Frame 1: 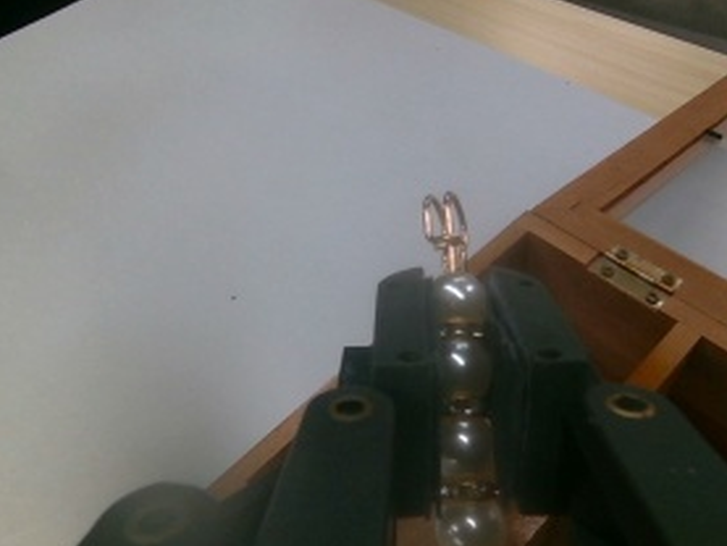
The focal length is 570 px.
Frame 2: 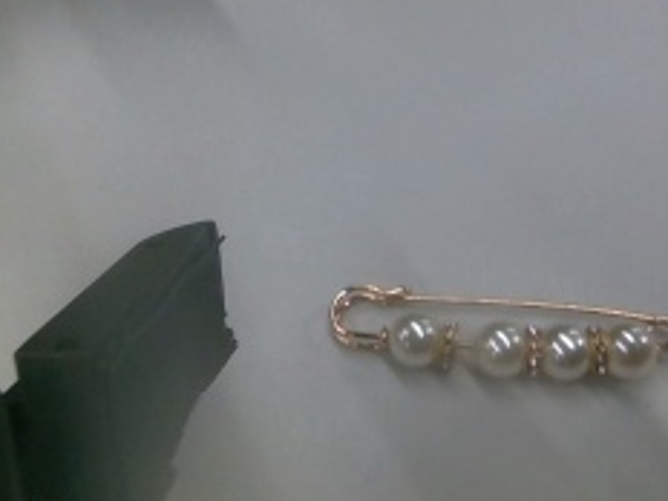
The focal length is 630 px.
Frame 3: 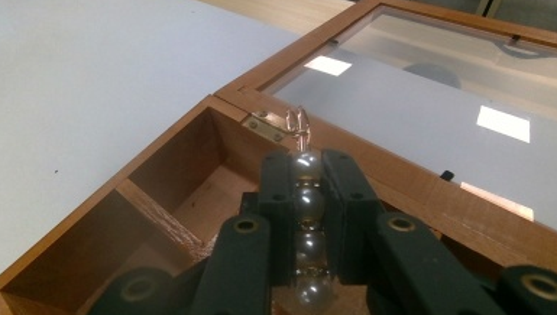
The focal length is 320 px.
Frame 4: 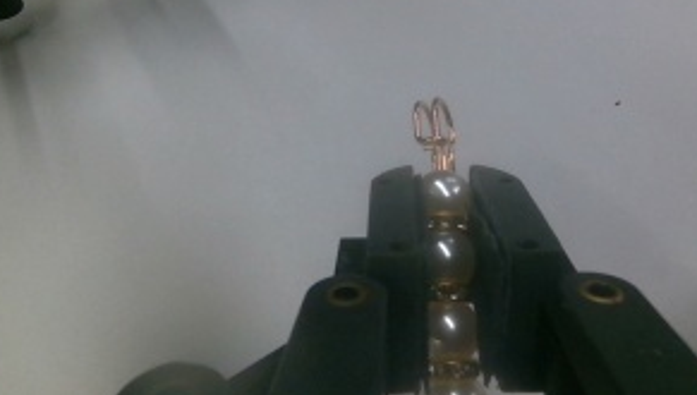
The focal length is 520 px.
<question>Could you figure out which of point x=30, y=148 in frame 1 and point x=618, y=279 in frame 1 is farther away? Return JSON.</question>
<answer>{"result": "point x=30, y=148 in frame 1"}</answer>
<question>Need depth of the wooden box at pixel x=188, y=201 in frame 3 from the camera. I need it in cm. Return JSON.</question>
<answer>{"result_cm": 19.2}</answer>
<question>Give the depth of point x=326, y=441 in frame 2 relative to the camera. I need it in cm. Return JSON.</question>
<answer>{"result_cm": 13.1}</answer>
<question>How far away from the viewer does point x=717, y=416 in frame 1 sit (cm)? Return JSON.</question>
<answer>{"result_cm": 16.6}</answer>
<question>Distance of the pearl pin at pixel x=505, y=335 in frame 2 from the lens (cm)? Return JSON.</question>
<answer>{"result_cm": 13.4}</answer>
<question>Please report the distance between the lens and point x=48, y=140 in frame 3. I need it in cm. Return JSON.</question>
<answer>{"result_cm": 24.5}</answer>
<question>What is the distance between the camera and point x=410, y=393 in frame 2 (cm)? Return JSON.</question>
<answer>{"result_cm": 13.3}</answer>
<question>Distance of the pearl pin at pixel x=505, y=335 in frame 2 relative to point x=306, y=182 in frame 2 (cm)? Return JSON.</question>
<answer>{"result_cm": 7.0}</answer>
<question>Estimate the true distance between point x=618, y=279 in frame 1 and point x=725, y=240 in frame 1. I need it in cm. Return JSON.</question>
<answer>{"result_cm": 9.5}</answer>
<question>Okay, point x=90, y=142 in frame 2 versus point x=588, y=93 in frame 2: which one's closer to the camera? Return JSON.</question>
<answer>{"result": "point x=588, y=93 in frame 2"}</answer>
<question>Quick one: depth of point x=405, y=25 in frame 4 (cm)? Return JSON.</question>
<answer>{"result_cm": 25.5}</answer>
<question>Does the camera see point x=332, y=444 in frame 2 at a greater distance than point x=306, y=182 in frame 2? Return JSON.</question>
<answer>{"result": false}</answer>
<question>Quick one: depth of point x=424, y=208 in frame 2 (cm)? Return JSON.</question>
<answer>{"result_cm": 16.0}</answer>
